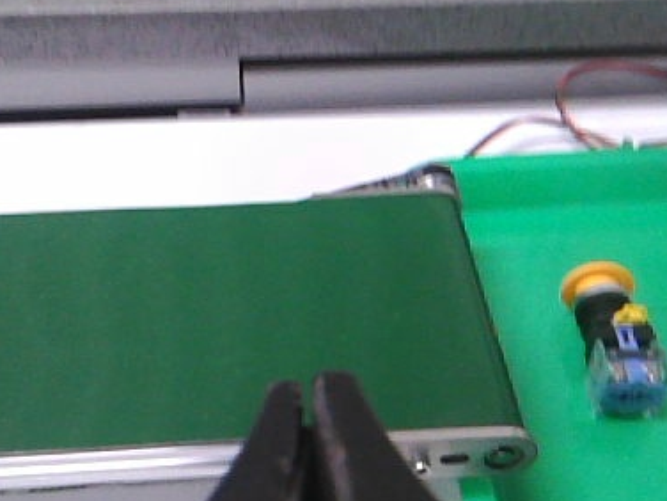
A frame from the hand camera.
Q: How far is point <215, 105> from where the picture was taken, in cm?
A: Around 64.8 centimetres.
Q: How far is point <25, 32> from where the picture was taken, in cm?
A: Around 56.7 centimetres.
Q: How far is point <382, 393> from where the picture was taken, in cm?
A: Around 36.9 centimetres.
Q: How far is point <330, 205> from where the picture was taken, in cm?
A: Around 45.6 centimetres.
Q: How far is point <439, 437> from where the picture was taken, in cm?
A: Around 35.1 centimetres.
Q: How far is point <23, 169> from where the picture was taken, in cm?
A: Around 59.0 centimetres.
Q: Report the depth value at point <307, 73>. (in cm)
A: Around 63.1 centimetres.
Q: What's the as-the-crow-flies distance from point <23, 169> to point <215, 105>, in cm?
A: Around 14.6 centimetres.
